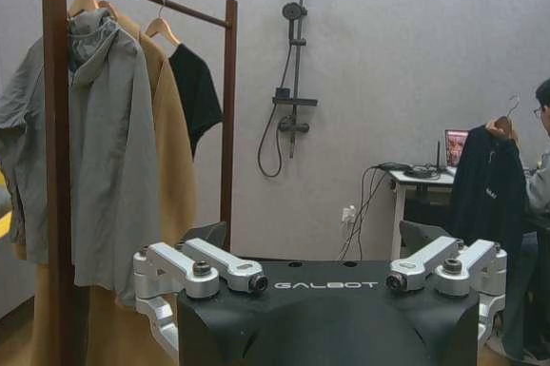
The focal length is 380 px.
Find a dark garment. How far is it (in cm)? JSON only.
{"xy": [488, 194], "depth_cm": 151.8}
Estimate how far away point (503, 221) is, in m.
1.445
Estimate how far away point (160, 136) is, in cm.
94.5
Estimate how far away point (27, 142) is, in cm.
96.3
